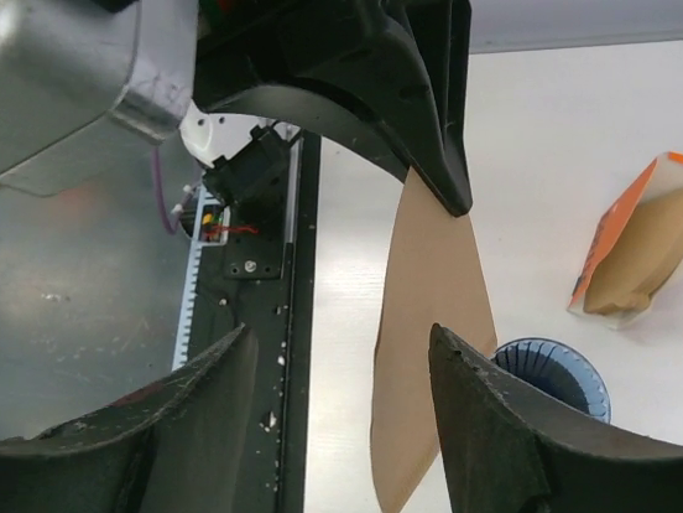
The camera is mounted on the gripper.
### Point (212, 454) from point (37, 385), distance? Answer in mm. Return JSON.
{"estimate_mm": 574}

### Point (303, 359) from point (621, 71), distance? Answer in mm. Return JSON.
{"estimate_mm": 566}

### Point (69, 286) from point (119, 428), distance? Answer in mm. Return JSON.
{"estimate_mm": 617}

